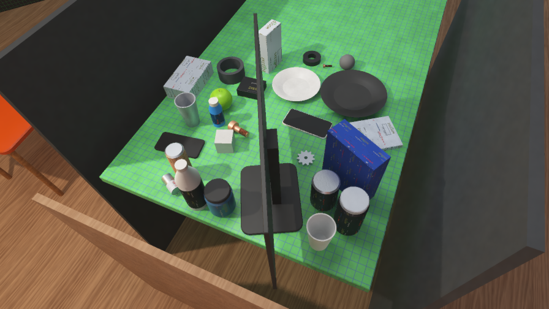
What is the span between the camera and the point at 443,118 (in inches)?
49.59

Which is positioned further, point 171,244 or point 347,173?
point 171,244

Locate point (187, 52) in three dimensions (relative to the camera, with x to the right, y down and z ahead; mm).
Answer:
(-354, -416, 1381)

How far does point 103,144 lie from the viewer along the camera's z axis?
1.110 m

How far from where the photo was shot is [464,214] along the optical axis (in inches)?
26.68

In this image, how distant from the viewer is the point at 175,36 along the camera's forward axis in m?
1.277

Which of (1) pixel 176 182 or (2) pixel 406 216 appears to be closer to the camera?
(1) pixel 176 182

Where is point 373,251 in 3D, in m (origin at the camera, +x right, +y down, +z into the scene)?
(0.257, 0.252, 0.877)

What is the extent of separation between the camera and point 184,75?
1203 millimetres

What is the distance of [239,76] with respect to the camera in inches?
48.55

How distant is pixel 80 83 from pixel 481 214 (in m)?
1.026

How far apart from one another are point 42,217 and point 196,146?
4.441 ft

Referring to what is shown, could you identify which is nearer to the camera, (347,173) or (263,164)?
(263,164)

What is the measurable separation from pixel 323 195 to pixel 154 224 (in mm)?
998

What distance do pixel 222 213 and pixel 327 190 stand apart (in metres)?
0.292

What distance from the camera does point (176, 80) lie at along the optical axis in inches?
46.91

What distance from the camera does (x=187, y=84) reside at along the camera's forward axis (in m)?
1.177
